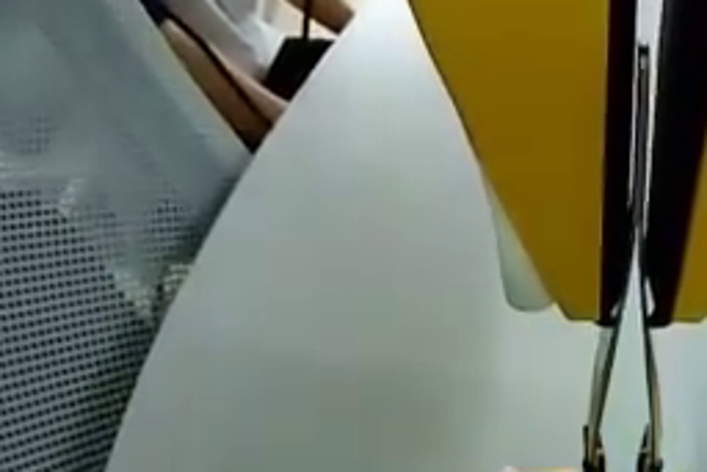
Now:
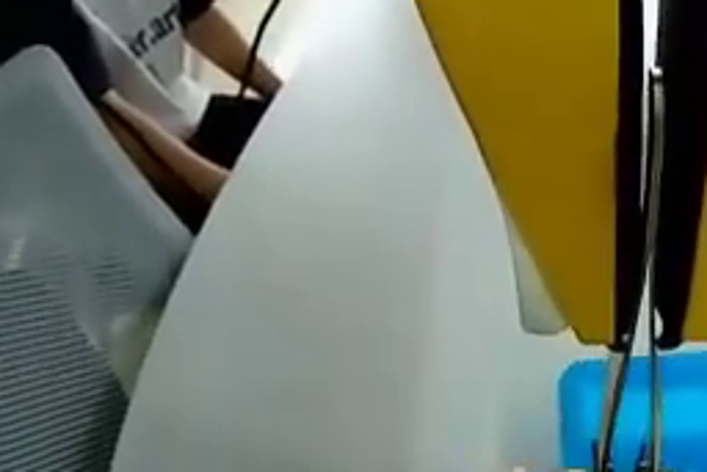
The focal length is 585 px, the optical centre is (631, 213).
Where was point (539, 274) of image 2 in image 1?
moved
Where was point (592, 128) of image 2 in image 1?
moved
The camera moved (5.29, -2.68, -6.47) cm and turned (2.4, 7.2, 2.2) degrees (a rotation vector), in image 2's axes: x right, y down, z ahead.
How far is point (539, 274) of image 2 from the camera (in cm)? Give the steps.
Same point in image 1: it moved, so can't triangulate
Depth by eye ~ 5.9 cm
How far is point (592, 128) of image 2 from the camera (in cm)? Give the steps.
Same point in image 1: it moved, so can't triangulate
Depth by eye ~ 5.4 cm
